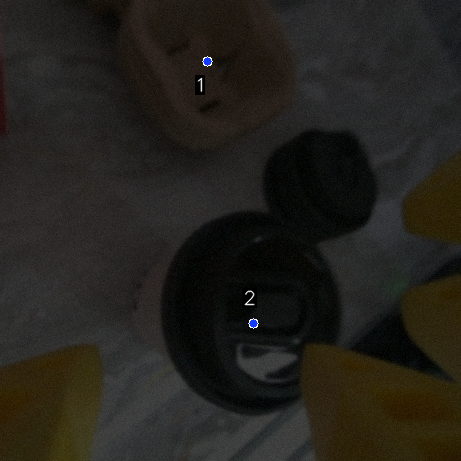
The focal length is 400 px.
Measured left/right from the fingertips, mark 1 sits 0.005 m right.
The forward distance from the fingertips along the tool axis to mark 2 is 0.059 m.
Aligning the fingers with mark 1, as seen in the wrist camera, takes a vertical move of 0.047 m up.
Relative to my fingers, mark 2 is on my right.
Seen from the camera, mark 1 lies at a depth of 0.293 m.
